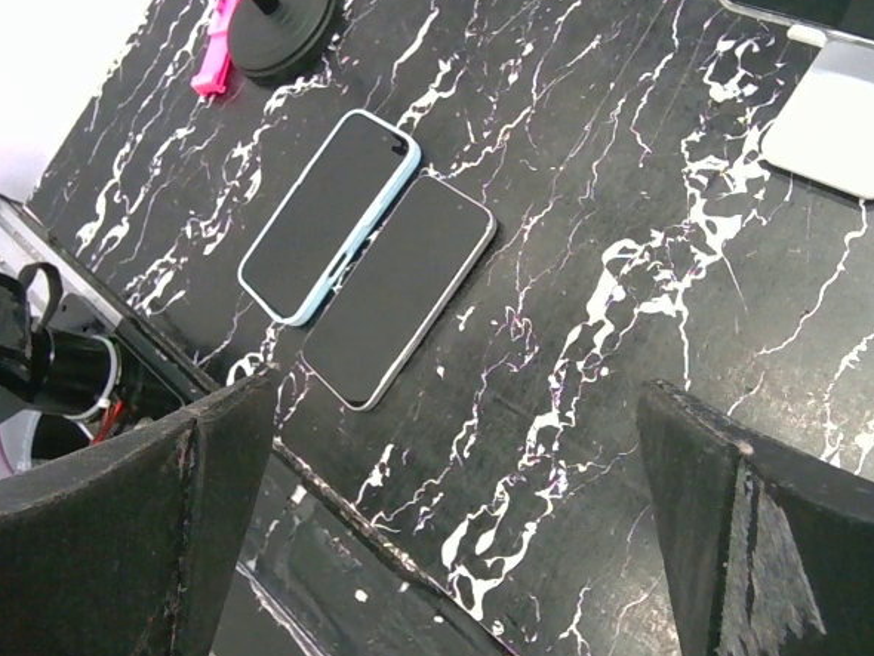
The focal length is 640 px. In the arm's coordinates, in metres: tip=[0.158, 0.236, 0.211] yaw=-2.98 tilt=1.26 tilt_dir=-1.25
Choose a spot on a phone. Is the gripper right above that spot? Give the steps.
Phone: pixel (365, 162)
Spot straight below the gripper: (641, 472)
Offset right in the image ≈ -0.165 m
Offset up in the image ≈ 0.213 m
Image right, in the arm's axes = (cos(yaw), sin(yaw)) = (cos(-2.98), sin(-2.98)) = (-0.987, -0.161)
Image up, in the arm's axes = (-sin(yaw), cos(yaw)) = (0.161, -0.987)
Move = offset right · image right + offset up · image up = -0.165 · (-0.987, -0.161) + 0.213 · (0.161, -0.987) = (0.197, -0.184) m
Goal = tip + move = (0.158, 0.236) + (0.197, -0.184) = (0.355, 0.052) m
Length of the move = √(0.197² + (-0.184)²) = 0.270 m
Lined up (within 0.02 m)? 0.270 ≥ 0.02, so no
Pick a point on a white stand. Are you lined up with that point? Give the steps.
White stand: pixel (870, 98)
Spot straight below the gripper: (641, 472)
Offset right in the image ≈ 0.131 m
Offset up in the image ≈ 0.172 m
Image right, in the arm's axes = (cos(yaw), sin(yaw)) = (cos(-2.98), sin(-2.98)) = (-0.987, -0.161)
Image up, in the arm's axes = (-sin(yaw), cos(yaw)) = (0.161, -0.987)
Move = offset right · image right + offset up · image up = 0.131 · (-0.987, -0.161) + 0.172 · (0.161, -0.987) = (-0.102, -0.191) m
Goal = tip + move = (0.158, 0.236) + (-0.102, -0.191) = (0.056, 0.045) m
Length of the move = √((-0.102)² + (-0.191)²) = 0.217 m
Lined up (within 0.02 m)? 0.217 ≥ 0.02, so no
